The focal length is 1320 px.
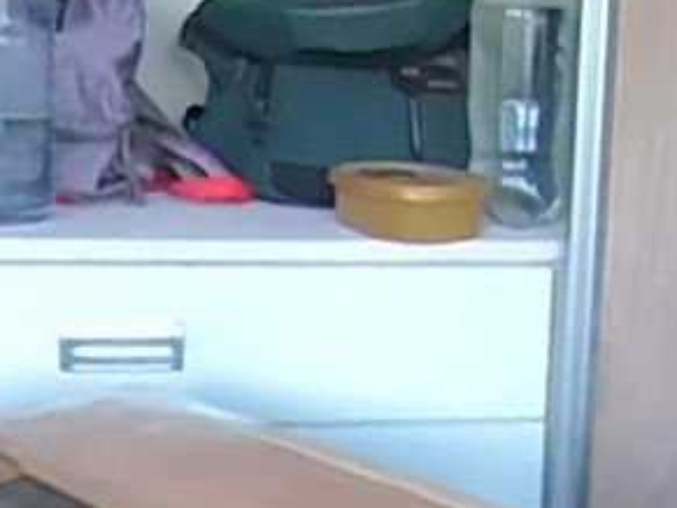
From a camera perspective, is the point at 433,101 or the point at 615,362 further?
the point at 433,101

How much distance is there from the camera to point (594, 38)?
1.126 m

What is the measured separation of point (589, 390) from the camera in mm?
1174

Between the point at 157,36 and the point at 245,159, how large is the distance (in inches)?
12.17

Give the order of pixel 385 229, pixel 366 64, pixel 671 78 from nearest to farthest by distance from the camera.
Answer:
1. pixel 671 78
2. pixel 385 229
3. pixel 366 64

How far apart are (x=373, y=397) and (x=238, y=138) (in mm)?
325

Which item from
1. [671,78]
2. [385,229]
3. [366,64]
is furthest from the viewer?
[366,64]

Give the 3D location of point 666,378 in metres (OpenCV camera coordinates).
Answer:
(0.298, 0.113, 1.186)

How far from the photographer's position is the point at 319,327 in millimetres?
1239

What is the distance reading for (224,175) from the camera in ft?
4.411

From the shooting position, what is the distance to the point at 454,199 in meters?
1.199

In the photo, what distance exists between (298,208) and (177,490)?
551 mm

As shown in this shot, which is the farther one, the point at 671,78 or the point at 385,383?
the point at 385,383

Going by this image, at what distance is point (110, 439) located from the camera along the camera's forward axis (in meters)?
0.888

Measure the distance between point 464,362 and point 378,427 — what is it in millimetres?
105

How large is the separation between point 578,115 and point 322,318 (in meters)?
0.300

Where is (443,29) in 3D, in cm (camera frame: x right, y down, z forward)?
(10.5, -22.5, 132.0)

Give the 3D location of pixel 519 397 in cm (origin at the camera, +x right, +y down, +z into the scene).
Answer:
(16.8, 13.3, 121.9)

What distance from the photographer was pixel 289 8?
1313 millimetres

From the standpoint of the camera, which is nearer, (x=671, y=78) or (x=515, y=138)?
(x=671, y=78)

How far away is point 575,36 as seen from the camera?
1148mm

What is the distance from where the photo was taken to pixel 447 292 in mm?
1199

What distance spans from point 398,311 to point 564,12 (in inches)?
12.10
